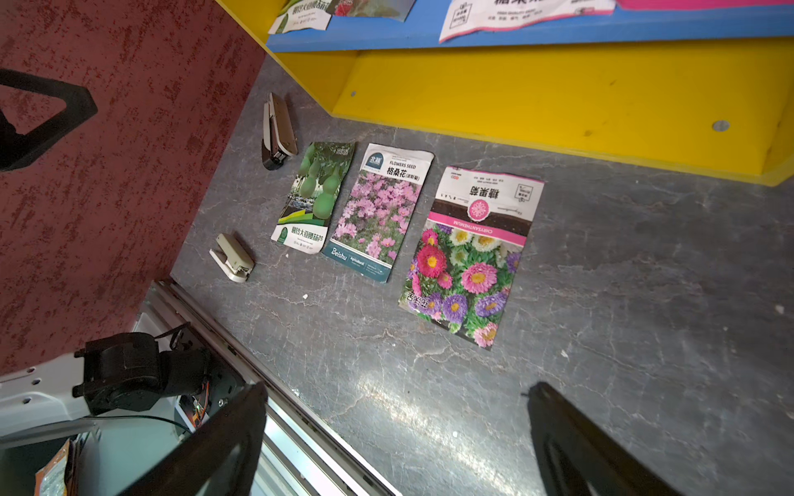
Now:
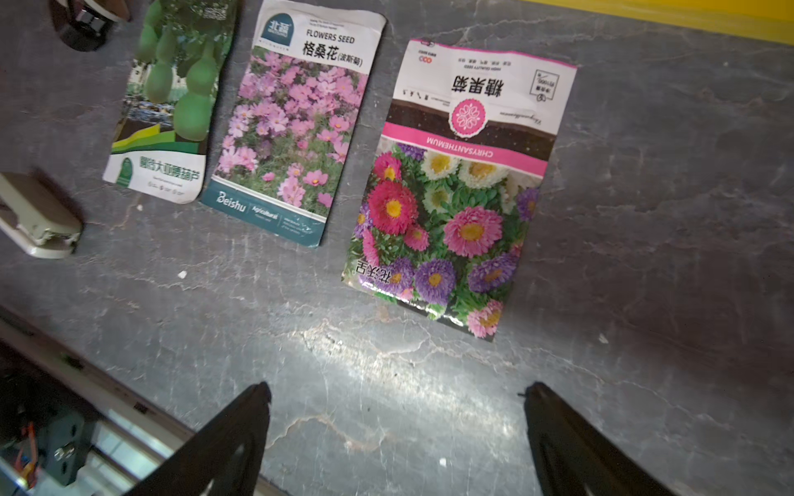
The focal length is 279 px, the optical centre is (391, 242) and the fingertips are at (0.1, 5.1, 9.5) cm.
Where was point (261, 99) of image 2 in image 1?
[362, 197]
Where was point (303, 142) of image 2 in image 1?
[382, 221]
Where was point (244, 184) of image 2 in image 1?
[347, 244]
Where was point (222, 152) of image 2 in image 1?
[338, 226]
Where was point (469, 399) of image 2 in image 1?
[474, 390]
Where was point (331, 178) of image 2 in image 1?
[397, 242]
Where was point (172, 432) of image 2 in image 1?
[285, 398]
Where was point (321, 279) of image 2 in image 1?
[385, 303]
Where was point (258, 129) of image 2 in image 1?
[358, 214]
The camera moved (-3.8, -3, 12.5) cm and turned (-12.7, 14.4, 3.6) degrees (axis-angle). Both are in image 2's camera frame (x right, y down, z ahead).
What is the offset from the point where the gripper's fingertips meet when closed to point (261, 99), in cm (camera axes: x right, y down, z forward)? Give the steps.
Same point in image 1: (362, 197)
Lens distortion: small, but non-square pixels can throw off triangulation
Depth by eye ≈ 22.4 cm
Right of the camera ≈ -10.5 cm
Down from the camera ≈ -10.8 cm
Offset = (right, down, depth) - fingertips = (-10.5, -10.8, 22.4) - (0.1, 5.1, 9.5) = (-10.6, -15.9, 12.9) cm
Between the fingers? no
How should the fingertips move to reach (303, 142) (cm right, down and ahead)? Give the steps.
Same point in image 1: (382, 221)
Lens distortion: small, but non-square pixels can throw off triangulation
Depth by eye ≈ 21.7 cm
Right of the camera ≈ -6.9 cm
Down from the camera ≈ -7.3 cm
Offset = (right, down, depth) - fingertips = (-6.9, -7.3, 21.7) - (0.1, 5.1, 9.5) = (-7.0, -12.4, 12.2) cm
Between the fingers? no
